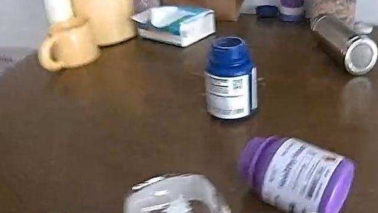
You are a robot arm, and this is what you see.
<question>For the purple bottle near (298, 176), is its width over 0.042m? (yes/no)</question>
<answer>Yes</answer>
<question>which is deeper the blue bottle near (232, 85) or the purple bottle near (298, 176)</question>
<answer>The blue bottle</answer>
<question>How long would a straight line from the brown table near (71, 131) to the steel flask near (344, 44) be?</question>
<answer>Around 44.0cm</answer>
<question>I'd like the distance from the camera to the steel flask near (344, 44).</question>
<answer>Around 53.0cm</answer>
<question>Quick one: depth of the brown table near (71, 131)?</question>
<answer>Around 49.1cm</answer>
